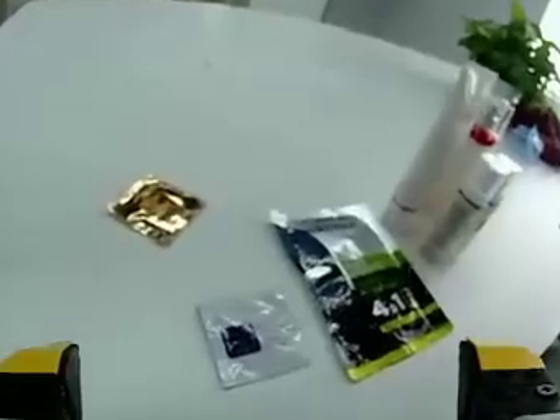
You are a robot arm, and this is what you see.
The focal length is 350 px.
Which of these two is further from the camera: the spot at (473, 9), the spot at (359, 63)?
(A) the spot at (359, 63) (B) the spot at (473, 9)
B
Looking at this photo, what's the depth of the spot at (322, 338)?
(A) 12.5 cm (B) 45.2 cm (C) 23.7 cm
C
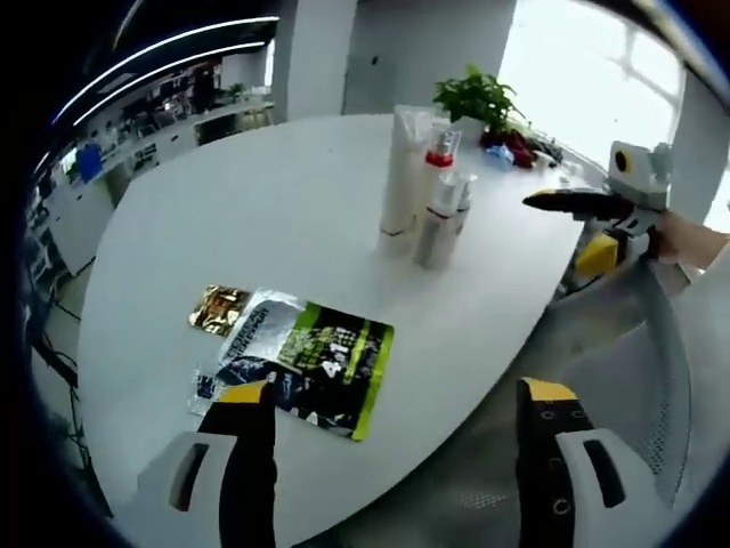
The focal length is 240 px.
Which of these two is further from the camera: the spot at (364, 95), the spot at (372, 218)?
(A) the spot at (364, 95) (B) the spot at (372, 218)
A
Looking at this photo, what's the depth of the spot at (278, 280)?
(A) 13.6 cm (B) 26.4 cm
B
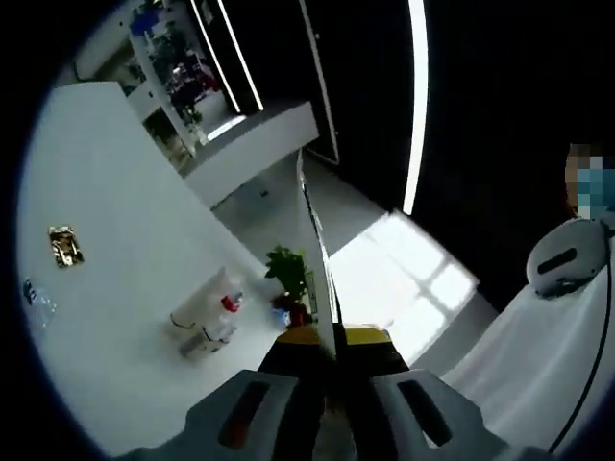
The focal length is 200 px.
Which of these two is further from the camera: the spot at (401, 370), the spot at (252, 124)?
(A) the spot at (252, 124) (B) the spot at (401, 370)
A
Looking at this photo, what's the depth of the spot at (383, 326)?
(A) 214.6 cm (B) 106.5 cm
A
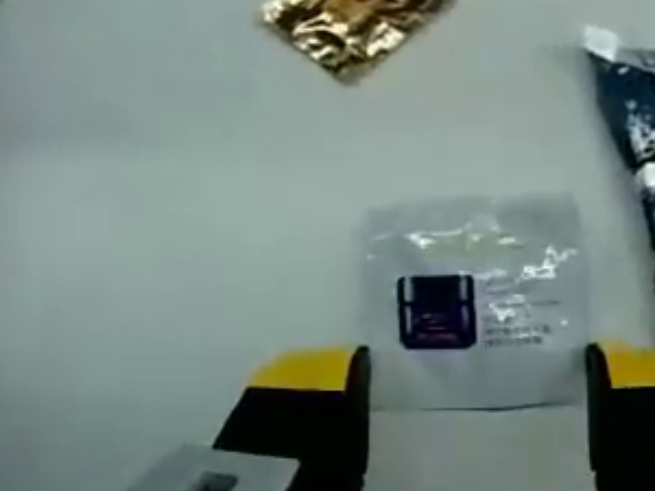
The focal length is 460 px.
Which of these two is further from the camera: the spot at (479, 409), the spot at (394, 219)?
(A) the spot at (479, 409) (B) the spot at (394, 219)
B
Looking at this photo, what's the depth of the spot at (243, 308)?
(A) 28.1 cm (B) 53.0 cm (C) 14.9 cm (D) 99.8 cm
C
